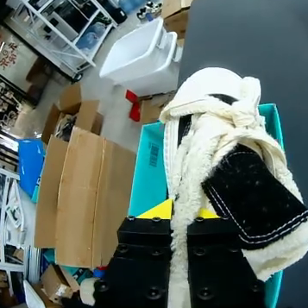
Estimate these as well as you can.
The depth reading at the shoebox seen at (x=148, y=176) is 1.0 ft.
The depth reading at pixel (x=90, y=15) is 7.9 ft.
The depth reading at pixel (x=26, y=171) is 3.0 ft.
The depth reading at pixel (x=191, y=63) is 1.7 ft.
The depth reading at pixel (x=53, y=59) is 8.1 ft.
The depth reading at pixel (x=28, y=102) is 11.6 ft.
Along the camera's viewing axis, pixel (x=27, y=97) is 11.3 ft out.
